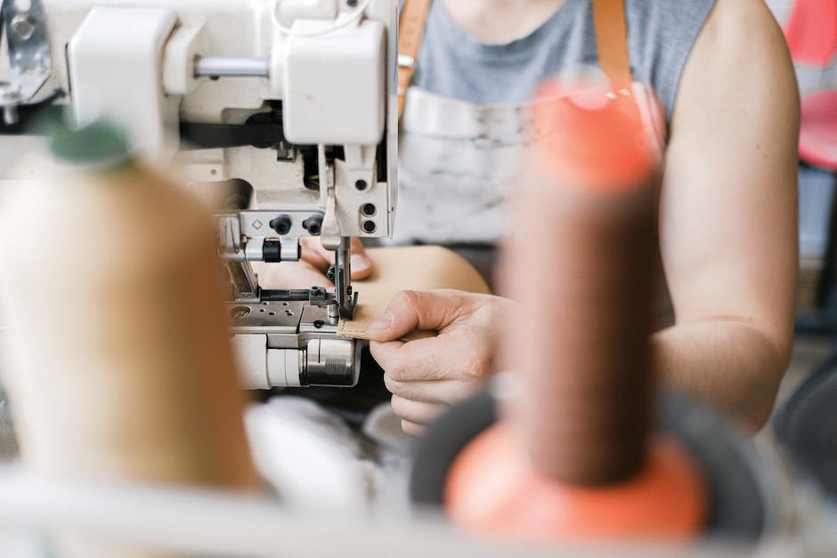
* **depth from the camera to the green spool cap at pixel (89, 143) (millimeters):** 462
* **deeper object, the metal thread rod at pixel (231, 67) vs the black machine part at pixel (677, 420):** metal thread rod
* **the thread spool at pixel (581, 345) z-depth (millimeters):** 427
